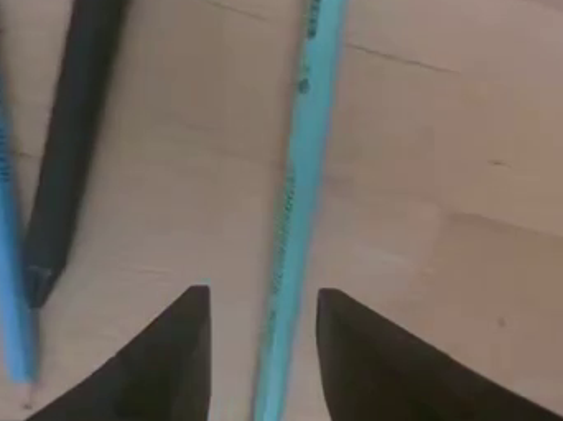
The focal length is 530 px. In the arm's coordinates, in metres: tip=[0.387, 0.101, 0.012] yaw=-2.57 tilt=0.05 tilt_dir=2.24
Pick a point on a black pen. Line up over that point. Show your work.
Black pen: at (71, 122)
Spot straight below the gripper: (265, 255)
Offset right in the image ≈ -0.041 m
Offset up in the image ≈ 0.034 m
Image right, in the arm's axes = (cos(yaw), sin(yaw)) = (cos(-2.57), sin(-2.57)) = (-0.841, -0.541)
Image up, in the arm's axes = (-sin(yaw), cos(yaw)) = (0.541, -0.841)
Move = offset right · image right + offset up · image up = -0.041 · (-0.841, -0.541) + 0.034 · (0.541, -0.841) = (0.053, -0.006) m
Goal = tip + move = (0.387, 0.101) + (0.053, -0.006) = (0.440, 0.095) m
Distance to move = √(0.053² + (-0.006)²) = 0.053 m
Lined up before the move (within 0.02 m)? 0.053 ≥ 0.02, so no
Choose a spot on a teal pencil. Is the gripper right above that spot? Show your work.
Teal pencil: at (302, 188)
Spot straight below the gripper: (265, 255)
Offset right in the image ≈ 0.008 m
Offset up in the image ≈ 0.018 m
Image right, in the arm's axes = (cos(yaw), sin(yaw)) = (cos(-2.57), sin(-2.57)) = (-0.841, -0.541)
Image up, in the arm's axes = (-sin(yaw), cos(yaw)) = (0.541, -0.841)
Move = offset right · image right + offset up · image up = 0.008 · (-0.841, -0.541) + 0.018 · (0.541, -0.841) = (0.003, -0.019) m
Goal = tip + move = (0.387, 0.101) + (0.003, -0.019) = (0.390, 0.082) m
Distance to move = √(0.003² + (-0.019)²) = 0.019 m
Lined up (within 0.02 m)? 0.019 < 0.02, so yes
